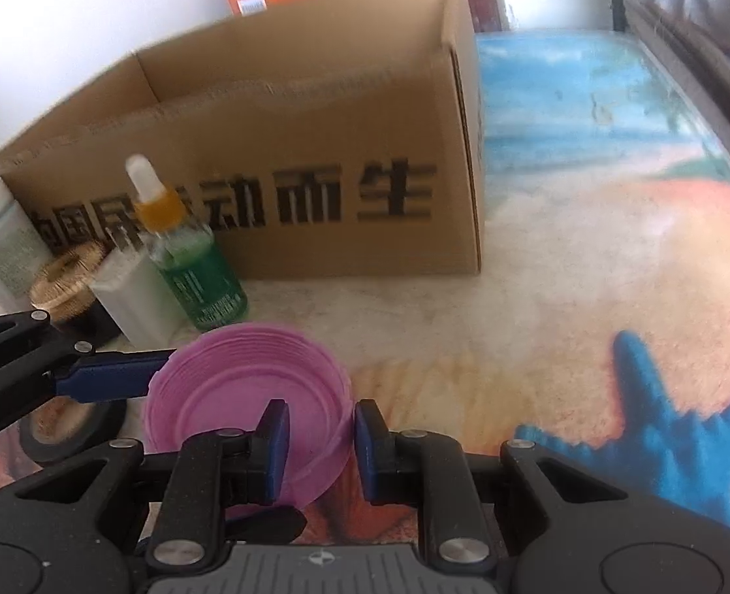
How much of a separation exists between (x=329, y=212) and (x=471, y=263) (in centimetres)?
6.9

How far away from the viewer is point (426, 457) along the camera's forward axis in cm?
8.9

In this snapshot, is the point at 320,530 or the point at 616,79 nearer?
the point at 320,530

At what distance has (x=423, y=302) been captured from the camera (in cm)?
22.4

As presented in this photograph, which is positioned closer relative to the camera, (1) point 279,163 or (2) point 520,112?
(1) point 279,163

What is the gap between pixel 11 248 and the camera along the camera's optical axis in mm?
232

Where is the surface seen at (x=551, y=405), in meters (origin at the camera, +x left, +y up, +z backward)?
(-0.071, -0.041, -0.172)

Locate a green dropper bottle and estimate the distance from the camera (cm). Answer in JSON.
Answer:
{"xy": [191, 267], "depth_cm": 20.9}

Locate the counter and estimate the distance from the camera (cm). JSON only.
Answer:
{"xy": [619, 255], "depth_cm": 21.7}

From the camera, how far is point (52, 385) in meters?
0.14

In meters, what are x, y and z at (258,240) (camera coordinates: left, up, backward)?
(0.052, 0.028, -0.236)

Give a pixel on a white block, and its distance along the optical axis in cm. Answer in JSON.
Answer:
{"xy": [132, 299], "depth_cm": 21.9}

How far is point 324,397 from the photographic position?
0.484 ft

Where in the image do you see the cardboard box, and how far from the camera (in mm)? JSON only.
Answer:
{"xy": [274, 163], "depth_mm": 198}

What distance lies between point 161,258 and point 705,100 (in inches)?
29.25

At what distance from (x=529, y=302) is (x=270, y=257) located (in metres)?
0.13

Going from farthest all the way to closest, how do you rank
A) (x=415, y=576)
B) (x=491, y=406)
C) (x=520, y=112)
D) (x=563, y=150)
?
(x=520, y=112), (x=563, y=150), (x=491, y=406), (x=415, y=576)

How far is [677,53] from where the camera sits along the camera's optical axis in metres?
0.62

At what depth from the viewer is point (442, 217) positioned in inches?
8.04

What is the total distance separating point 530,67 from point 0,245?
0.45 meters

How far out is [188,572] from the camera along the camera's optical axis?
0.05 metres
